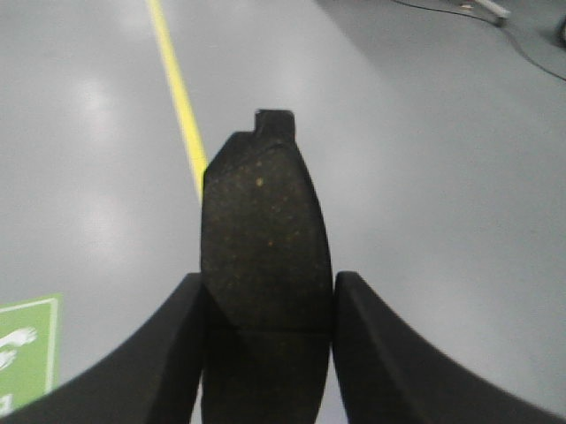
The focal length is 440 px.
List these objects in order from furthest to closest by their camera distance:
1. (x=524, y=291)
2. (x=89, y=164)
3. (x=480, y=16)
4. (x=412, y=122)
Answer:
(x=480, y=16)
(x=412, y=122)
(x=89, y=164)
(x=524, y=291)

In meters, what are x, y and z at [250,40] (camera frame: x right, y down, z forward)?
(-0.110, -0.868, 2.469)

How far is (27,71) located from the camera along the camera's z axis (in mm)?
2199

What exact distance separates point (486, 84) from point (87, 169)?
187.1 centimetres

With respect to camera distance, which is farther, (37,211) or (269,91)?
(269,91)

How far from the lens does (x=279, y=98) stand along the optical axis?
203.2 cm

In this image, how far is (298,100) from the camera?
6.655 ft

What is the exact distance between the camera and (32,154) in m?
1.731

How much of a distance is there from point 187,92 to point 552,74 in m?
1.816

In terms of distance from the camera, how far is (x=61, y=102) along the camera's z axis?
1.997m

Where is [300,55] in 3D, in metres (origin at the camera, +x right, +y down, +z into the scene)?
(0.162, -0.746, 2.350)

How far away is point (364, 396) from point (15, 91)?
2377mm

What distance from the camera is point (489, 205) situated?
1529mm

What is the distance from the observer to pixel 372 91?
208.9 centimetres

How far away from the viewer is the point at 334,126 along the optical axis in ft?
6.153

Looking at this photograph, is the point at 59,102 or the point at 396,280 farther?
the point at 59,102

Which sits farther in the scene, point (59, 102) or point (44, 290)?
point (59, 102)

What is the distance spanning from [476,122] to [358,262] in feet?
3.244

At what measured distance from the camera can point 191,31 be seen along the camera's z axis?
254.9cm

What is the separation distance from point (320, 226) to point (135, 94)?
2072 mm

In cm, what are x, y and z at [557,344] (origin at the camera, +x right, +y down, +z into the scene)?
(75.8, 39.8, 114.9)

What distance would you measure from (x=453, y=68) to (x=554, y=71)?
0.501 metres

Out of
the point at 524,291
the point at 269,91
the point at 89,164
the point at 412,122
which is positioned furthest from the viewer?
the point at 269,91
